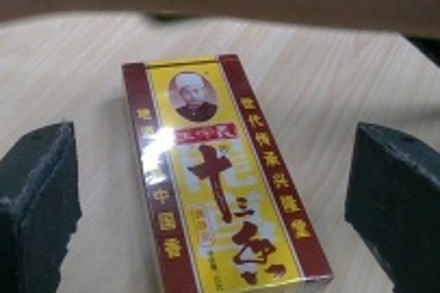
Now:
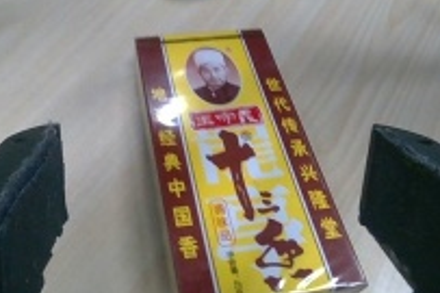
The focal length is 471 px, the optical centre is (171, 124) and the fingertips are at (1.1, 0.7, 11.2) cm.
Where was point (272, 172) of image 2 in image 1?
[247, 180]
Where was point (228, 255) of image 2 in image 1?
[208, 253]
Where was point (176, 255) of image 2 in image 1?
[161, 255]
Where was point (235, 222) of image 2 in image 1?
[214, 225]
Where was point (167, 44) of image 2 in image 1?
[152, 69]
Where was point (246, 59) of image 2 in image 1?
[222, 81]
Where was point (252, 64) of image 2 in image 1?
[228, 85]
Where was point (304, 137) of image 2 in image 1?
[276, 150]
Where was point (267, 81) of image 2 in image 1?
[242, 100]
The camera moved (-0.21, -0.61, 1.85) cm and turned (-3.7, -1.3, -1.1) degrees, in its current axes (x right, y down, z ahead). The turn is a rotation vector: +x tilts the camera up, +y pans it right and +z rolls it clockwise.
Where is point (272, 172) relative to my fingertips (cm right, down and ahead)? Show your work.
Same point in image 1: (247, 180)
Lens distortion: small
With the camera's turn undone = (247, 180) rotated by (3.7, 1.3, 1.1) degrees = (257, 151)
Parallax in y = 151 − 172 = -21 px
Pixels from centre = 151 − 124 = 27 px
Depth = (focal length × move down − pixels from centre × move ahead) / parallax = (471 × (-0.61) − 27 × 1.85) / (-21) = (-287.31 − 49.95) / (-21) = -337.26 / (-21) = 16.1 cm
Right of the camera = (x − centre x) × depth / focal length = (272 − 171) × 16.1 / 471 = 3.5 cm
Down from the camera = (y − centre y) × depth / focal length = (172 − 124) × 16.1 / 471 = 1.6 cm
Offset = (right, down, depth) − fingertips = (3.5, 1.6, 16.1) − (1.1, 0.7, 11.2) = (2.4, 0.9, 4.9) cm
Would the fingertips close on that exact spot? no
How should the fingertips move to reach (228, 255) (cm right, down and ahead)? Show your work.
Same point in image 1: (208, 253)
Lens distortion: small
With the camera's turn undone = (208, 253) rotated by (3.7, 1.3, 1.1) degrees = (216, 222)
Parallax in y = 222 − 255 = -33 px
Pixels from centre = 222 − 124 = 98 px
Depth = (focal length × move down − pixels from centre × move ahead) / parallax = (471 × (-0.61) − 98 × 1.85) / (-33) = (-287.31 − 181.3) / (-33) = -468.61 / (-33) = 14.2 cm
Right of the camera = (x − centre x) × depth / focal length = (228 − 171) × 14.2 / 471 = 1.7 cm
Down from the camera = (y − centre y) × depth / focal length = (255 − 124) × 14.2 / 471 = 3.9 cm
Offset = (right, down, depth) − fingertips = (1.7, 3.9, 14.2) − (1.1, 0.7, 11.2) = (0.6, 3.2, 3.0) cm
Would the fingertips close on that exact spot? no
